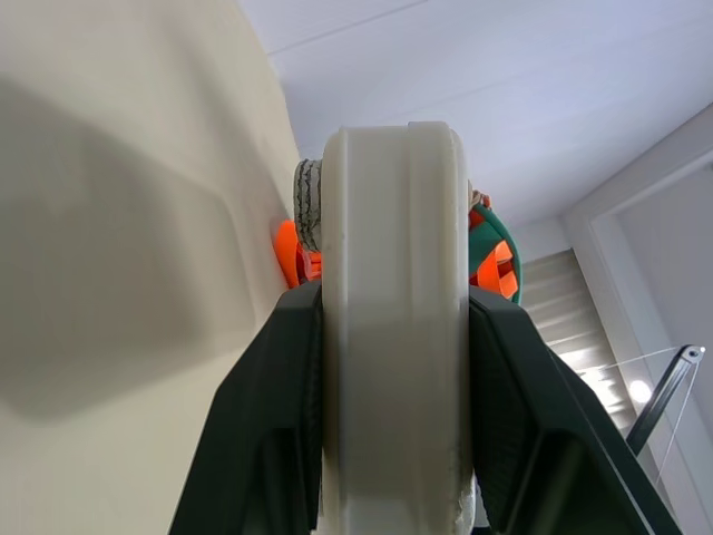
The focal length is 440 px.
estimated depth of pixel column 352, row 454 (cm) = 7.4
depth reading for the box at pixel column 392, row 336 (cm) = 7.5
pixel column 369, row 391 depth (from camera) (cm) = 7.4
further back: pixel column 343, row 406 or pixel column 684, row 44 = pixel column 684, row 44
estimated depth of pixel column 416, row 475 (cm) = 7.4
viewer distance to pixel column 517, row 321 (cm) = 7.4
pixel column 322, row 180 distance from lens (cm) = 8.4
